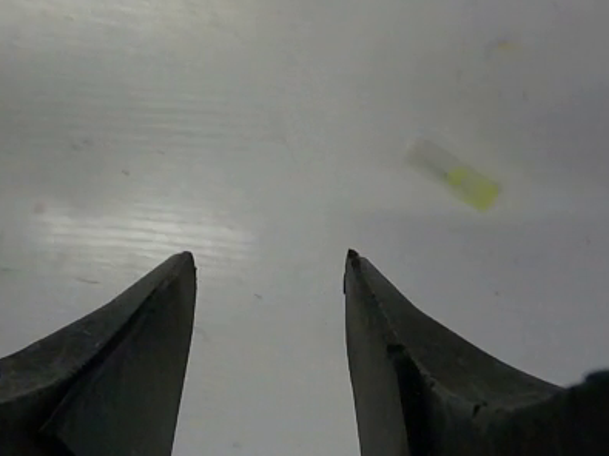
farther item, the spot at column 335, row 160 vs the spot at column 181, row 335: The spot at column 335, row 160.
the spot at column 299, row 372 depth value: 29.5 cm.
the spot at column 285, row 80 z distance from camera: 26.0 cm.
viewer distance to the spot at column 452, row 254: 27.2 cm.
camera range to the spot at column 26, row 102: 27.5 cm.
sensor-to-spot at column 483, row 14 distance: 24.4 cm.
